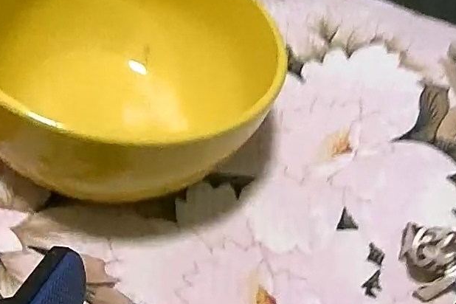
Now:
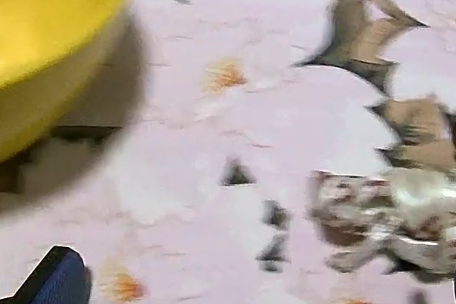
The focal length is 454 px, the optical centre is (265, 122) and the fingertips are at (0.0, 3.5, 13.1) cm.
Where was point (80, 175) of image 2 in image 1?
[224, 212]
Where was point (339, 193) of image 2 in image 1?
[426, 240]
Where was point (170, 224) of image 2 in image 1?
[295, 255]
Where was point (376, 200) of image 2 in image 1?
[454, 245]
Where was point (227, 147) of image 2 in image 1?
[338, 200]
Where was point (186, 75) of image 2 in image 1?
[306, 141]
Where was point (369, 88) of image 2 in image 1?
[448, 161]
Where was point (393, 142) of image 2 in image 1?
out of view
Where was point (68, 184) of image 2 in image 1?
[215, 218]
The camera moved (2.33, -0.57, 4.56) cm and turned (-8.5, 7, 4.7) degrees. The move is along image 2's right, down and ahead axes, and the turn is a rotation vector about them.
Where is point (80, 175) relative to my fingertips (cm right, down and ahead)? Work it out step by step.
Match in image 1: (224, 212)
Lens distortion: too large to triangulate
Estimated depth ≈ 13.9 cm
Right of the camera ≈ -6.1 cm
Down from the camera ≈ 1.7 cm
Offset = (right, down, depth) - fingertips = (-6.1, 1.7, 13.9) - (0.0, 3.5, 13.1) = (-6.1, -1.8, 0.8) cm
Between the fingers? no
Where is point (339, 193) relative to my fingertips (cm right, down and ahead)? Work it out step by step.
Match in image 1: (426, 240)
Lens distortion: too large to triangulate
Estimated depth ≈ 13.6 cm
Right of the camera = (x - centre x) × depth / focal length = (339 - 265) × 13.6 / 454 = 2.2 cm
Down from the camera = (y - centre y) × depth / focal length = (193 - 122) × 13.6 / 454 = 2.1 cm
Offset = (right, down, depth) - fingertips = (2.2, 2.1, 13.6) - (0.0, 3.5, 13.1) = (2.2, -1.4, 0.5) cm
Between the fingers? maybe
